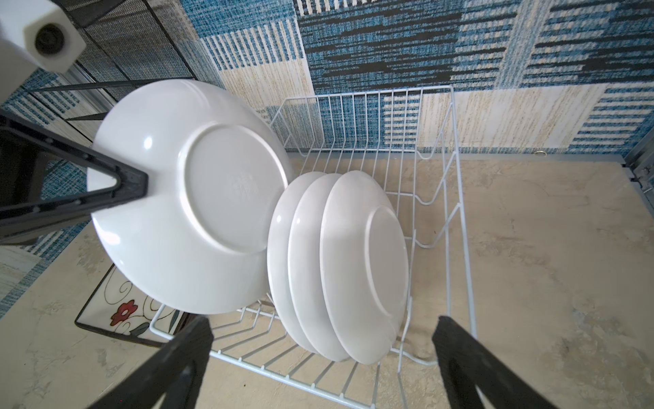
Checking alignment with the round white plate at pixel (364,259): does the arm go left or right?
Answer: My answer: right.
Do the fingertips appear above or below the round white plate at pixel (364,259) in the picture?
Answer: The fingertips appear below the round white plate at pixel (364,259) in the picture.
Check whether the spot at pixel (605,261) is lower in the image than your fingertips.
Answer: No.
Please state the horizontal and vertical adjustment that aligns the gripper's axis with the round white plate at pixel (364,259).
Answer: Move 38mm right and 56mm down.
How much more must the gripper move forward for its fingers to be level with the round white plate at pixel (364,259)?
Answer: Still 113mm.
